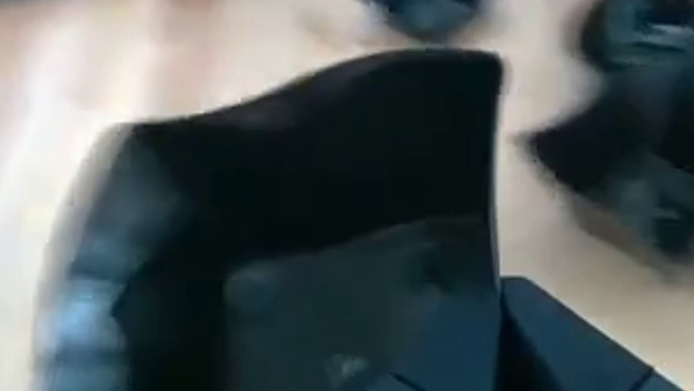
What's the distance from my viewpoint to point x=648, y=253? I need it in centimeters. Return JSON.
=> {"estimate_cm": 25.2}
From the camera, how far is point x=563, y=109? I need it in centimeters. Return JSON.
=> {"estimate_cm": 34.2}
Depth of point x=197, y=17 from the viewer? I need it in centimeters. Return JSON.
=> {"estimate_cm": 46.2}
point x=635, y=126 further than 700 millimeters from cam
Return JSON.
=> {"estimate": false}
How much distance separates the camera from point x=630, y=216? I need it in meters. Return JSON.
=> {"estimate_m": 0.254}
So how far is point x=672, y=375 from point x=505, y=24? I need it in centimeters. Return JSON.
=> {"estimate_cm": 23.1}
